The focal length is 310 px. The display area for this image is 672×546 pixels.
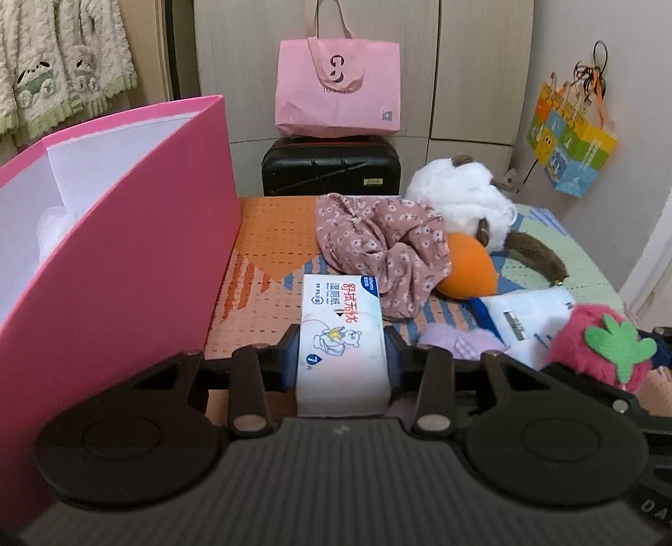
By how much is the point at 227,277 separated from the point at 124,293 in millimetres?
123

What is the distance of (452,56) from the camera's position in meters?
0.758

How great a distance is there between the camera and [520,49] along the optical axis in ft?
2.392

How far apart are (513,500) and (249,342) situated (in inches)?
6.18

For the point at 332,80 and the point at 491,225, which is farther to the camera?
the point at 332,80

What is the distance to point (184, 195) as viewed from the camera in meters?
0.138

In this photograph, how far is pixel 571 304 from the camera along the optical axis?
168 millimetres

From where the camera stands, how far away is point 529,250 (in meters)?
0.216

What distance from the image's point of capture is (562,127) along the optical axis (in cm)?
57.7

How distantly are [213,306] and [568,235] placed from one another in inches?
13.37

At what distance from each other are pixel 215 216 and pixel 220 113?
7.1 centimetres

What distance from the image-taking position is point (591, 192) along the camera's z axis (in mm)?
606

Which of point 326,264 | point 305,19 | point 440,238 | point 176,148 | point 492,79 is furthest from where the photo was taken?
point 492,79

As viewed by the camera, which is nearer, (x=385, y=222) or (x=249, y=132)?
(x=385, y=222)

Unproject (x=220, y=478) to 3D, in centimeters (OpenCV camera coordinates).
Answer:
(-2.1, 3.8, 4.2)

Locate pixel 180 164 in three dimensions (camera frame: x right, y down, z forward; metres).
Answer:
(-0.075, -0.045, 0.130)

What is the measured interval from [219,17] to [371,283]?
89.6 cm

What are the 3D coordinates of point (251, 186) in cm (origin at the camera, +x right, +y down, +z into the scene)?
(-28.6, -23.9, 98.2)

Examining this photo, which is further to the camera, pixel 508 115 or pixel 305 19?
pixel 508 115

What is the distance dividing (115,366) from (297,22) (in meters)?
0.905

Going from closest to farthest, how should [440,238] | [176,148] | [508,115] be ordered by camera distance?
[176,148], [440,238], [508,115]

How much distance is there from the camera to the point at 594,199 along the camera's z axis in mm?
598

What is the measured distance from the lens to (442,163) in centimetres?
21.7
